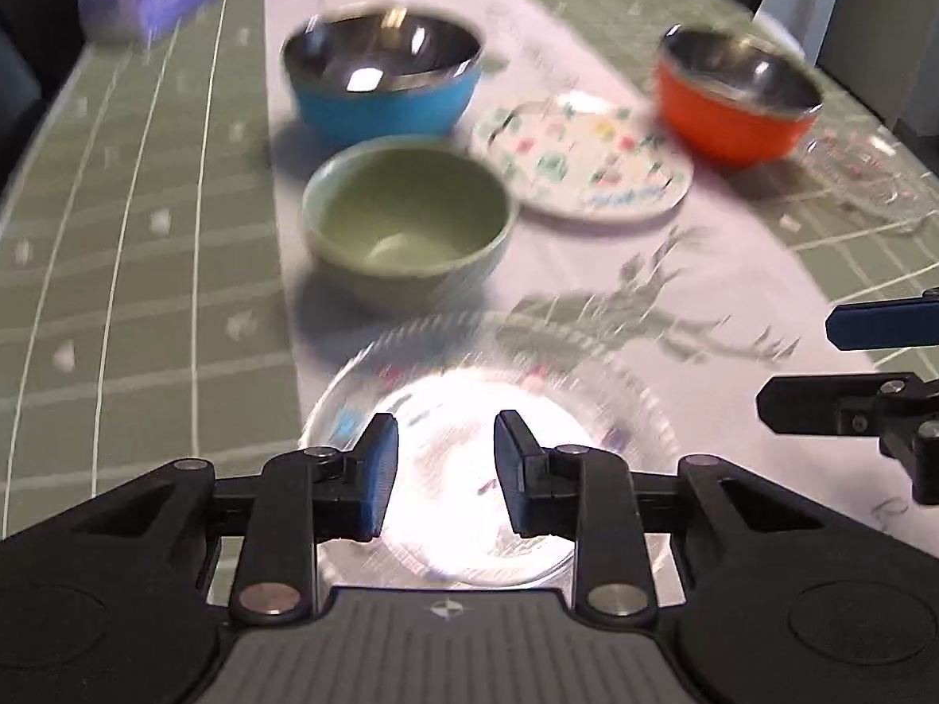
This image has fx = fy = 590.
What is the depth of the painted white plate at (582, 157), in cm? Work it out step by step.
Real size ≈ 14.8 cm
Edge pixels: (474, 130), (689, 184)
Apparent size = √((689 - 474)² + (184 - 130)²) = 222 px
Distance = focal length · real size / apparent size = 590 · 14.8 / 222 = 39.3 cm
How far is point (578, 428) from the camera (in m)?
0.247
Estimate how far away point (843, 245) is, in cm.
34.1
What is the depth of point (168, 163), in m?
0.380
